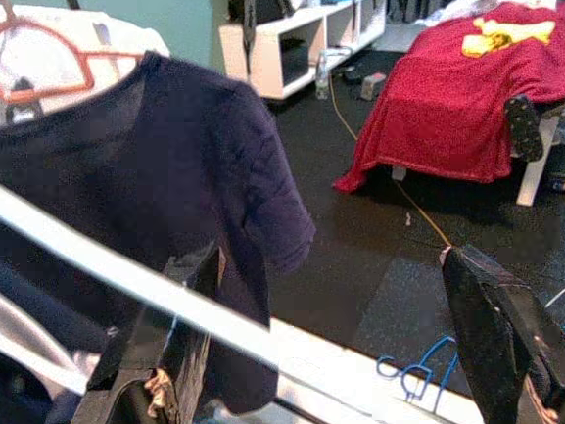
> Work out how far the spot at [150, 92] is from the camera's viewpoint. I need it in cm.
36.8 centimetres
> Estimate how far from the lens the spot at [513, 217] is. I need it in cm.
121.3 centimetres
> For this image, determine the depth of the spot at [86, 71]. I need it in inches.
14.8 inches
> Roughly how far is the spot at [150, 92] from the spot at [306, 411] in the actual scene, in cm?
67.9 centimetres
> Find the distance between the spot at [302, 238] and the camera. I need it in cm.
43.9 centimetres
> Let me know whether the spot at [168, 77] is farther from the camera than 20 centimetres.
yes
